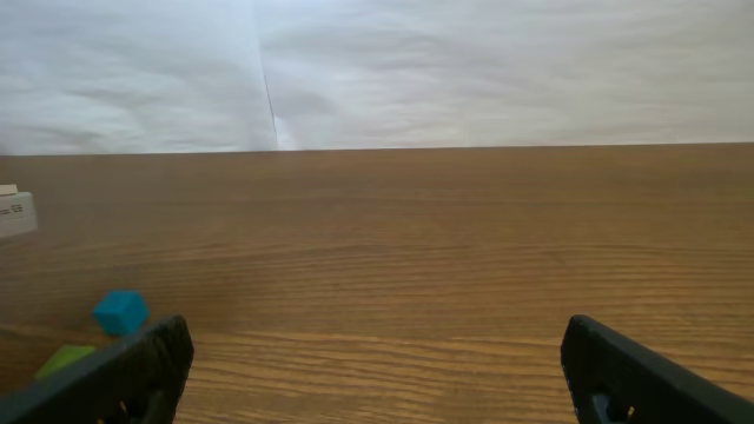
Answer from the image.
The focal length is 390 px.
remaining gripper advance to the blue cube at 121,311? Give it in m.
Around 0.167 m.
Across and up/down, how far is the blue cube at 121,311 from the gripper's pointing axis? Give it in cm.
Left by 21.5 cm, then down by 14.8 cm.
